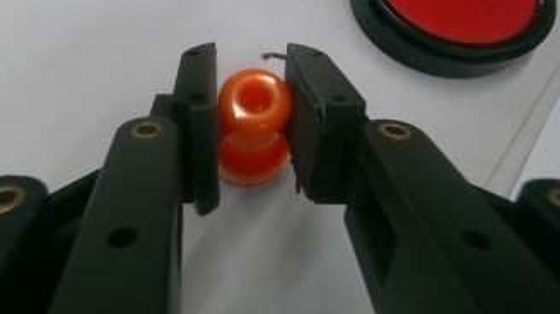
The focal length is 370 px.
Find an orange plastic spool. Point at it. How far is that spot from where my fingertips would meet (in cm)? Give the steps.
Where the fingertips would meet: pixel (241, 95), depth ≈ 10.8 cm
Orange plastic spool: pixel (253, 98), depth ≈ 10.2 cm
Forward = object depth - fingertip depth = 10.2 - 10.8 = -0.6 cm
Right of the fingertips ≈ 0.3 cm
Down from the fingertips ≈ 0.1 cm
Straight-line distance = √(forward² + right² + down²) = √((-0.6)² + 0.3² + 0.1²) = 0.7 cm
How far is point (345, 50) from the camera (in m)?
0.136
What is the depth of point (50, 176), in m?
0.117
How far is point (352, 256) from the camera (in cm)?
10.6
